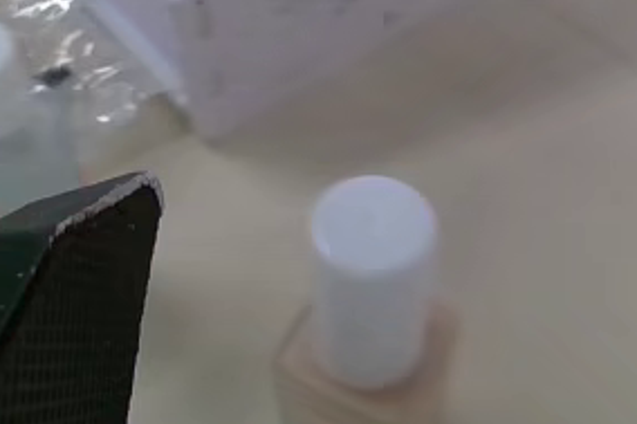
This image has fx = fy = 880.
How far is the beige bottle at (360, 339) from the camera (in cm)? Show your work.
Real span ≈ 3.4 cm
Edge pixels: (297, 324), (449, 362)
Apparent span = √((449 - 297)² + (362 - 324)²) = 157 px
Depth = focal length × real span / apparent span = 880 × 3.4 / 157 = 19.1 cm
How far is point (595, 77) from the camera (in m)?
0.337
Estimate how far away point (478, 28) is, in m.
0.353
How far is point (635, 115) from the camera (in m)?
0.324
